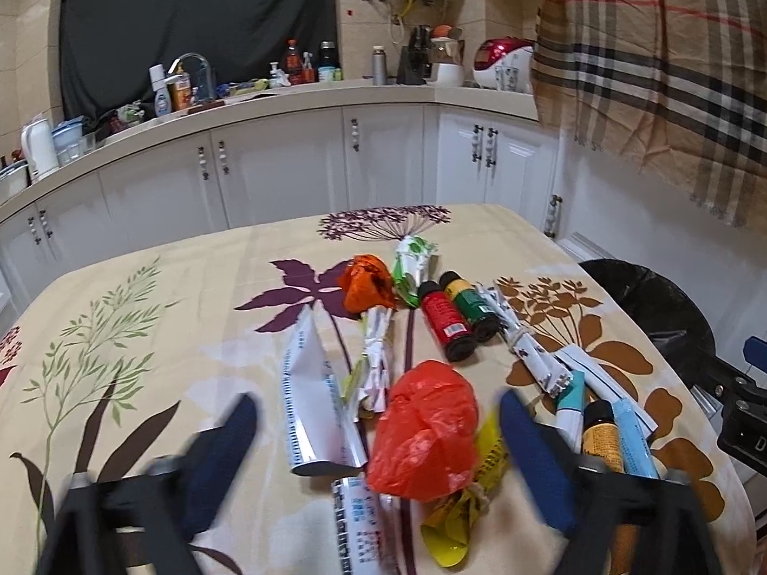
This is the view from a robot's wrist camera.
Query: Measured side to side, is the red bottle at (x=446, y=318) larger than 4.4 cm? Answer in JSON.
Result: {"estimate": false}
Query: Pick the farther one: the crumpled red plastic bag at (x=427, y=443) or the white pouch at (x=313, y=405). Answer in JSON.
Result: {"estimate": "white pouch"}
Query: If you measured from the camera, would the yellow wrapper at (x=459, y=518) or the orange bag at (x=367, y=283) be closer? Answer in JSON.
Result: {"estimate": "yellow wrapper"}
Query: From the camera, how far is the flowered tablecloth at (x=118, y=356), in cm? A rough figure will do. Answer in JSON.
Result: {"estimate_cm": 22}
Query: Please compare the red bottle at (x=446, y=318) and the printed snack packet at (x=367, y=556) and say which is nearer to the camera. Answer in JSON.
Result: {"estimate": "printed snack packet"}
Query: If I'm looking through this camera, how far away is the green bottle at (x=473, y=307), in cm? A rough figure will do. Answer in JSON.
Result: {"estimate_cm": 23}
